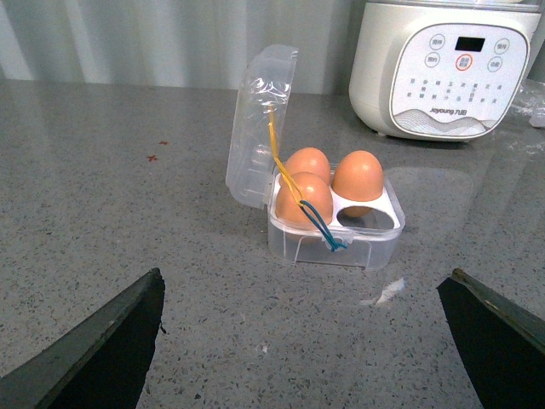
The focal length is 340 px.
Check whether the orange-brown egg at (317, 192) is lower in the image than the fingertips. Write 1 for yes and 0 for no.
0

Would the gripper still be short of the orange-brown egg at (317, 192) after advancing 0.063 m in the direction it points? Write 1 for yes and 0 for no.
1

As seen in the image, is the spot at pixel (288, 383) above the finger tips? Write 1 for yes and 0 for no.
0

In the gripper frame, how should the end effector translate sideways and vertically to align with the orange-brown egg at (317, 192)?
0.022 m right, then 0.037 m down

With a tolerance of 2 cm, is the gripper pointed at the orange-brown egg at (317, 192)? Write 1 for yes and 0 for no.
0

